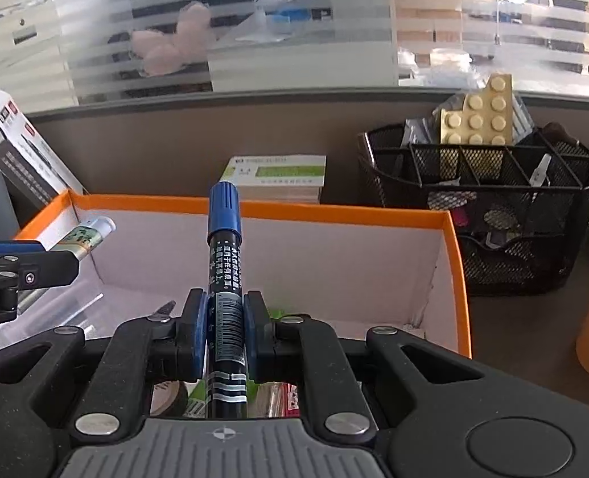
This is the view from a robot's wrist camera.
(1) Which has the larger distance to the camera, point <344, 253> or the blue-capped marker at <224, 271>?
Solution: Farther: point <344, 253>
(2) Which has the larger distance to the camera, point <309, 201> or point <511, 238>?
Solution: Farther: point <309, 201>
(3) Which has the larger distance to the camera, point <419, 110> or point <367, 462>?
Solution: Farther: point <419, 110>
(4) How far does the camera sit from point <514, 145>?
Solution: 32.5 cm.
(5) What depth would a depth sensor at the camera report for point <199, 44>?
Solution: Point <199, 44> sits about 35.0 cm away.
